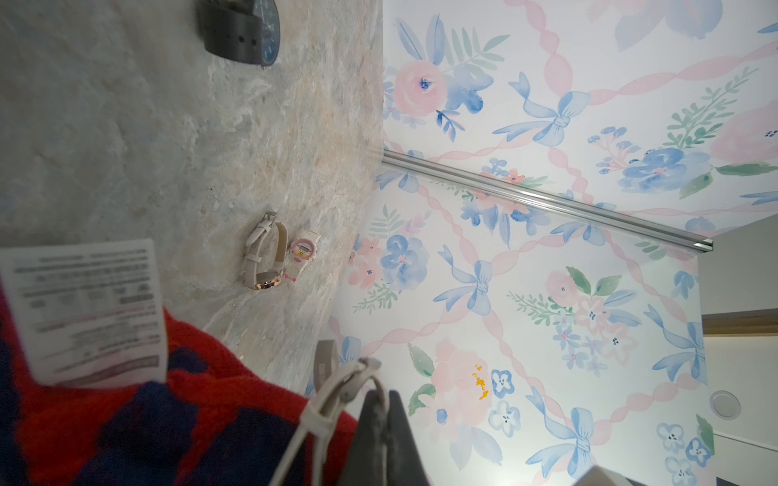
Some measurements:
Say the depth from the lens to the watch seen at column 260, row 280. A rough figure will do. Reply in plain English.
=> The depth is 0.26 metres.
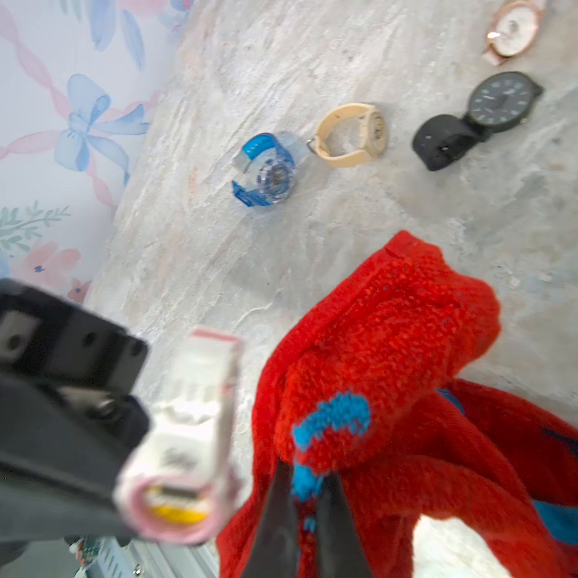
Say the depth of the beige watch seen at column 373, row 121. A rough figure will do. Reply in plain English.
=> The depth is 0.26 metres.
